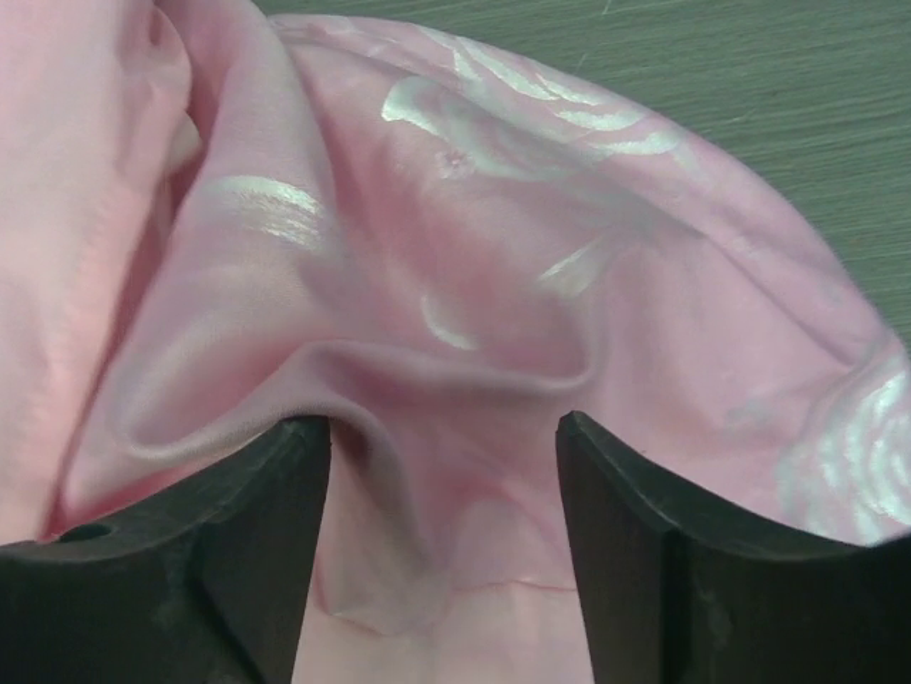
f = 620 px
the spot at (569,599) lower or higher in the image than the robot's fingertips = lower
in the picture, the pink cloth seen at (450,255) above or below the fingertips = above
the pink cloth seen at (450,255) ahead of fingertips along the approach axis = 7 cm
